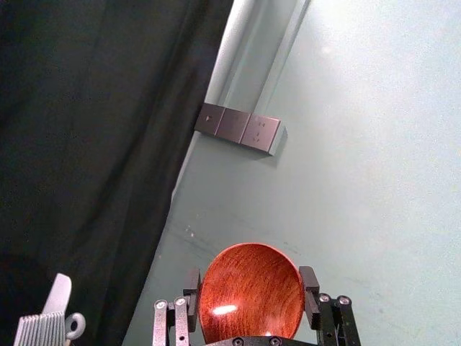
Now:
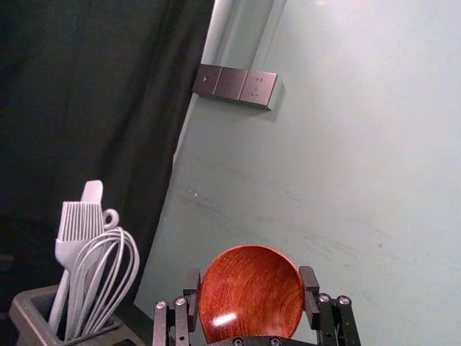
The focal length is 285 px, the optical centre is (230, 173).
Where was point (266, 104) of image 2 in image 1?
[268, 150]
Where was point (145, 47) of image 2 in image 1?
[149, 85]
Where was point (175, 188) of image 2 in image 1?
[171, 226]
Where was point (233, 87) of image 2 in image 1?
[234, 130]
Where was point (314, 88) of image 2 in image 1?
[317, 137]
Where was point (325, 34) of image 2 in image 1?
[330, 83]
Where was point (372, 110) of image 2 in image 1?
[376, 166]
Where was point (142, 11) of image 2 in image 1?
[147, 52]
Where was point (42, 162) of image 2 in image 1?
[36, 199]
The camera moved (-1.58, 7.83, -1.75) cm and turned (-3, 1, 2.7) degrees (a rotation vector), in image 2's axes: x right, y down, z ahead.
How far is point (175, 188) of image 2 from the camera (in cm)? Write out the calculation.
Same point in image 1: (171, 226)
Lens distortion: small
Corrected for the turn = (171, 226) rotated by (3, -1, -2.7) degrees = (169, 214)
Disparity in y = 214 - 188 = 26 px
Pixels from centre = 214 - 173 = 41 px
Depth = (focal length × move down - pixels from centre × move ahead) / disparity = (285 × 7.83 - 41 × (-1.75)) / 26 = (2231.55 - (-71.75)) / 26 = 2303.3 / 26 = 88.6 cm
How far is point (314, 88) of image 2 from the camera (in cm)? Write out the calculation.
Same point in image 1: (317, 137)
Lens distortion: small
Corrected for the turn = (317, 137) rotated by (3, -1, -2.7) degrees = (310, 118)
Disparity in y = 118 - 88 = 30 px
Pixels from centre = 118 - 173 = -55 px
Depth = (focal length × move down - pixels from centre × move ahead) / disparity = (285 × 7.83 - (-55) × (-1.75)) / 30 = (2231.55 - 96.25) / 30 = 2135.3 / 30 = 71.2 cm
